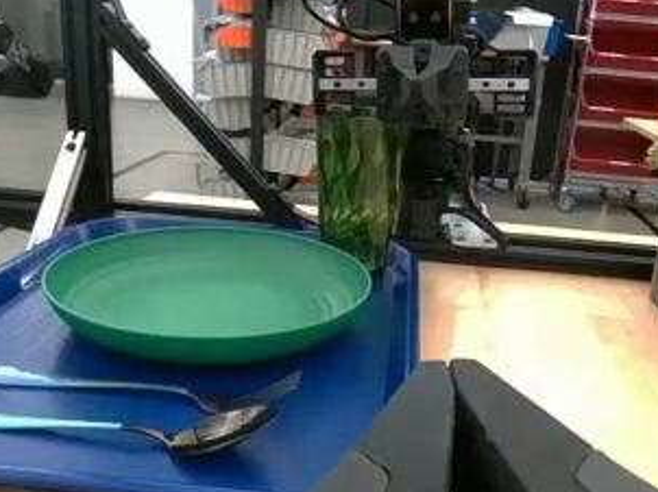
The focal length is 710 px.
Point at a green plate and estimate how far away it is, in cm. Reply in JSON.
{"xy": [195, 294], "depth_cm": 58.2}
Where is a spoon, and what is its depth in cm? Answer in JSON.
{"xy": [225, 427], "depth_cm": 38.0}
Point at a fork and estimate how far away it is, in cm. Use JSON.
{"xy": [3, 375], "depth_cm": 44.7}
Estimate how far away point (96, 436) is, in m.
0.398
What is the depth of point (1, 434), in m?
0.393
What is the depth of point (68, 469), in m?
0.370
